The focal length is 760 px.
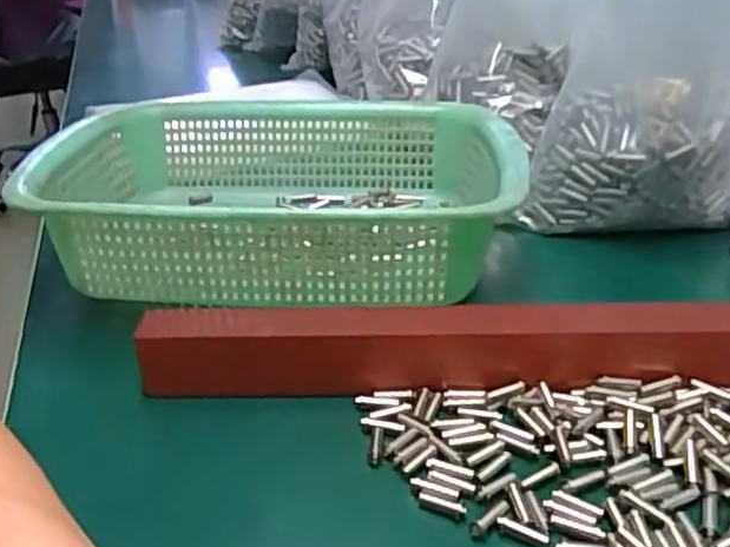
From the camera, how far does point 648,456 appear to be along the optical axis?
0.341 meters

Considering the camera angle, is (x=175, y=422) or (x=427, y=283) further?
(x=427, y=283)

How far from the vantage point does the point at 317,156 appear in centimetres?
59.4

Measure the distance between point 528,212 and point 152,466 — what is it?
320 millimetres

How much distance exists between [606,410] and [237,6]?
88.1 centimetres

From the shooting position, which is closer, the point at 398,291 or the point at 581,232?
the point at 398,291

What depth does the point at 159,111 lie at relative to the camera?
1.869 ft

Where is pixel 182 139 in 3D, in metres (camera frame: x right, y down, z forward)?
(-0.142, -0.104, 0.585)

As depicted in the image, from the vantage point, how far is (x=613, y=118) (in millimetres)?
504

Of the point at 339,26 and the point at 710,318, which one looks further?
the point at 339,26

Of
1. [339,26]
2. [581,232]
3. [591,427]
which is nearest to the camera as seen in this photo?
[591,427]

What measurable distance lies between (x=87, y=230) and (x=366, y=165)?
24.4 centimetres

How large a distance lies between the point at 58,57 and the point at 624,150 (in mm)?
2315

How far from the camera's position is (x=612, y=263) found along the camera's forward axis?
548mm

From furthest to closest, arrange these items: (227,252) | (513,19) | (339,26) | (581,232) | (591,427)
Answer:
(339,26), (513,19), (581,232), (227,252), (591,427)

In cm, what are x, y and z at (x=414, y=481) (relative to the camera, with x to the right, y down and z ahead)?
(2.1, 9.0, 33.0)

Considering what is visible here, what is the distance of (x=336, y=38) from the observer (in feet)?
2.738

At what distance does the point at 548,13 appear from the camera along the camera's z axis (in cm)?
58.6

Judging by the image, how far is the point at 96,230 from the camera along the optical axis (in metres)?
0.408

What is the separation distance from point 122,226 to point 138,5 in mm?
1387

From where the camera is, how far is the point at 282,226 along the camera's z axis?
401mm

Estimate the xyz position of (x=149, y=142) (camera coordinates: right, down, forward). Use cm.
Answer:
(-16.7, -10.2, 58.1)

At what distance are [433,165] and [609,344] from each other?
24.8 cm
